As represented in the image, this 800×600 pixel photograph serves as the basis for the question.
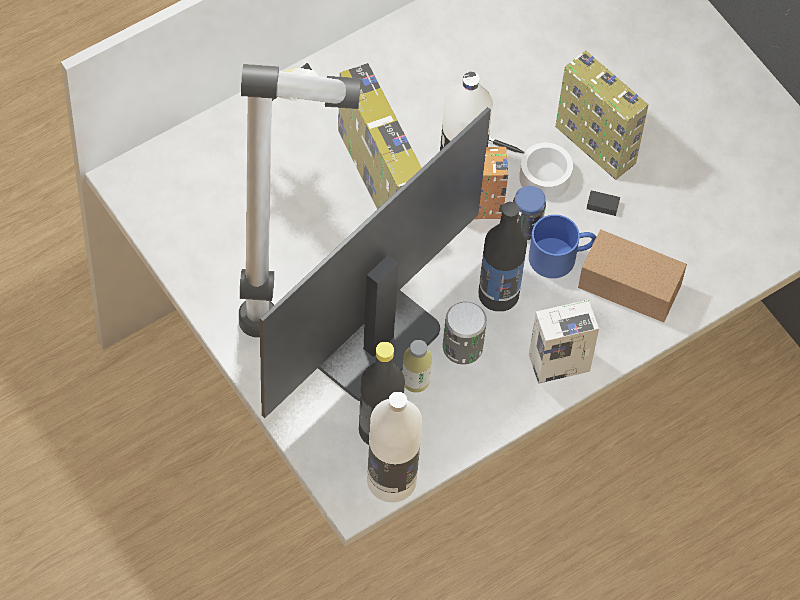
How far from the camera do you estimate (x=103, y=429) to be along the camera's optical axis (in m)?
5.48

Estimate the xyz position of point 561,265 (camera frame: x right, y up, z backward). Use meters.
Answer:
(0.296, 0.063, -4.859)

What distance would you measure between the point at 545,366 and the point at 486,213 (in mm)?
359

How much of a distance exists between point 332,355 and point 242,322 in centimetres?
17.3

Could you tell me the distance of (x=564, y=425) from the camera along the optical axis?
5.52 meters

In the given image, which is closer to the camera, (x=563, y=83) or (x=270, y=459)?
(x=563, y=83)

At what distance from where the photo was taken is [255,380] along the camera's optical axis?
4772 millimetres

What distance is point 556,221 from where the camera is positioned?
16.018 ft

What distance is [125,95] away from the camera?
15.882ft

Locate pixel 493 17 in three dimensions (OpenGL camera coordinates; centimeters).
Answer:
(18.3, 55.2, -518.0)

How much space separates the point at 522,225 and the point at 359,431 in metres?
0.51

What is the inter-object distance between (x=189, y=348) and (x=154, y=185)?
69.1cm

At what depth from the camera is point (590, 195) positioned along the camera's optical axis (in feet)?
16.29

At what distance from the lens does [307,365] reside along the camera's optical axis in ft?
15.17

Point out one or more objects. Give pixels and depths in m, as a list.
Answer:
- box [601,115]: 4.891 m
- can [464,332]: 4.710 m

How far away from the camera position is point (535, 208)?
15.901 feet

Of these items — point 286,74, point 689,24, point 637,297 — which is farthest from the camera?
point 689,24

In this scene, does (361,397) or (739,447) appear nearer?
(361,397)
